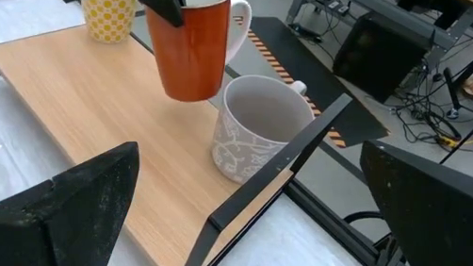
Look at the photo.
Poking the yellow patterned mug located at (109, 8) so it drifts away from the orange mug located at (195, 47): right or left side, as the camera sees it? Right
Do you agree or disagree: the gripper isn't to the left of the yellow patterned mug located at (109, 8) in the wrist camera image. Agree
